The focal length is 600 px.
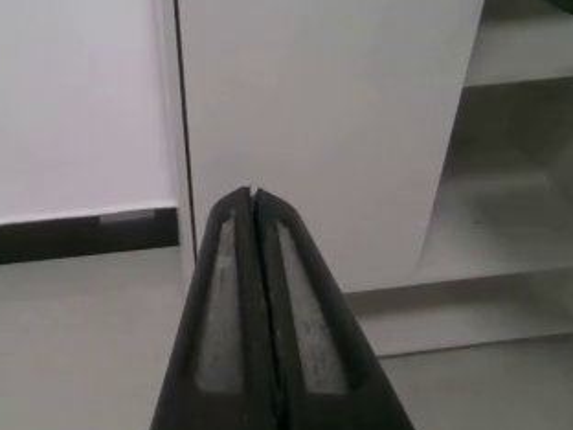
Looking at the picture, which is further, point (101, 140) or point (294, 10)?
point (101, 140)

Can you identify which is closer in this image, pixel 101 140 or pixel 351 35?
pixel 351 35

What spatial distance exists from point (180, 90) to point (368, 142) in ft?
0.54

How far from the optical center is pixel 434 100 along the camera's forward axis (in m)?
0.49

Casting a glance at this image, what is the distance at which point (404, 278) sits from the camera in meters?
0.62

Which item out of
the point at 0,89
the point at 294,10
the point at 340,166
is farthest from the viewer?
the point at 0,89

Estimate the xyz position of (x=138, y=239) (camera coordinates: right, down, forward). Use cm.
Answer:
(-19.9, 3.3, 77.2)

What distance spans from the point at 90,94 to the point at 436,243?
414 millimetres

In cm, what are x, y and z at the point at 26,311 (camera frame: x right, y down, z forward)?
(-32.2, 11.9, 69.4)

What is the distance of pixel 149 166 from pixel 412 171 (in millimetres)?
340

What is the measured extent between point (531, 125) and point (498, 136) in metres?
0.04

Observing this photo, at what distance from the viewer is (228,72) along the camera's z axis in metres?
0.43

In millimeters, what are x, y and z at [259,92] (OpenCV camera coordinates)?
(-22, -91, 449)

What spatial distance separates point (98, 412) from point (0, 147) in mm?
327

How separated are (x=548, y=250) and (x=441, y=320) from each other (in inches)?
5.74

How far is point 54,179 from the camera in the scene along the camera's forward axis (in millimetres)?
706

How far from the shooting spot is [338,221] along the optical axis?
548mm

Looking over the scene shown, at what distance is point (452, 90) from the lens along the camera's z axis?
493 millimetres

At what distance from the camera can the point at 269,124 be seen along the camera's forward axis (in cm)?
46.7

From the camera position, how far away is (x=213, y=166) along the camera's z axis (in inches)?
18.75

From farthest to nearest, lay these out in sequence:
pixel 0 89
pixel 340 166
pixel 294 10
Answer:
pixel 0 89
pixel 340 166
pixel 294 10

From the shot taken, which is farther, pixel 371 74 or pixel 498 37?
pixel 498 37

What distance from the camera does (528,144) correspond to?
2.526ft
